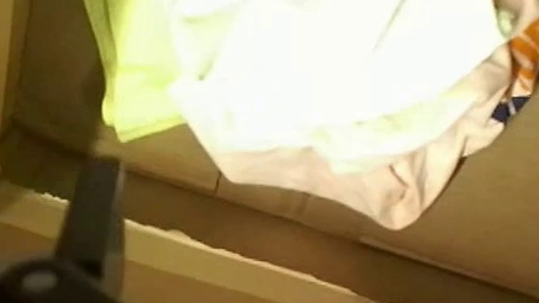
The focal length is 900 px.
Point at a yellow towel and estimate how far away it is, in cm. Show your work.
Position in the image: (133, 51)
Opposite edges: (98, 57), (171, 44)
Apparent size = sqrt((171 - 98)^2 + (57 - 44)^2) = 74 px
Physical size: about 5.7 cm
Distance = focal length * physical size / apparent size = 900 * 5.7 / 74 = 69.3 cm
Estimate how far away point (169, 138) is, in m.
0.679
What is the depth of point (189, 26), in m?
0.619
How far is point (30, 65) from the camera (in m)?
0.698
